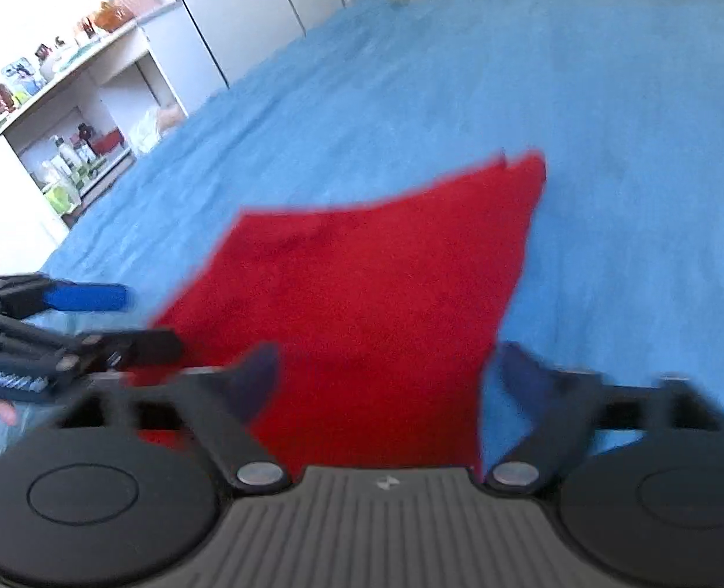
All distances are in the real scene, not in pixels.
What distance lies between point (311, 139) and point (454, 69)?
8.09 inches

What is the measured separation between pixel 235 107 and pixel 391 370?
74.8 centimetres

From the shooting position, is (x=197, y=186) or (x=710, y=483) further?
(x=197, y=186)

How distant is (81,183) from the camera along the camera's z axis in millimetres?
1151

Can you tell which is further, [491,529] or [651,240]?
[651,240]

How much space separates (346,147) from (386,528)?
43.1 cm

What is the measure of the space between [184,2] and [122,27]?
224 millimetres

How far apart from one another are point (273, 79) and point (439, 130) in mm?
598

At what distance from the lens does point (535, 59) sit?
1.392 feet

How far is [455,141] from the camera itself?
0.362 metres

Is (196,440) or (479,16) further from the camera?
(479,16)

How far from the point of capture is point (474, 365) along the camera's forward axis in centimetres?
19.4

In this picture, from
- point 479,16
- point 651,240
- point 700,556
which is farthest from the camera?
point 479,16

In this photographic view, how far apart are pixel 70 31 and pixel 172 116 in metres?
0.639

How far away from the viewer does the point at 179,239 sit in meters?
0.447

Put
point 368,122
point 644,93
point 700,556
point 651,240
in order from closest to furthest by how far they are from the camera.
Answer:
point 700,556 → point 651,240 → point 644,93 → point 368,122

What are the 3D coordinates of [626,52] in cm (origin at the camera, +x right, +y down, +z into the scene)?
(28.7, -25.7, 35.1)

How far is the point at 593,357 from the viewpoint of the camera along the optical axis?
18.1 cm

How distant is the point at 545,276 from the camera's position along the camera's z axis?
0.225 m

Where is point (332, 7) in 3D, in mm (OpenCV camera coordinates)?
(-152, -1265, 1624)

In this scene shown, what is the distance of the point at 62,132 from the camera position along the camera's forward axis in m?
1.172

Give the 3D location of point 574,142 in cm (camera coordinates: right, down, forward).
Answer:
(16.4, -11.5, 29.2)

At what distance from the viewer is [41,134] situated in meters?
1.099
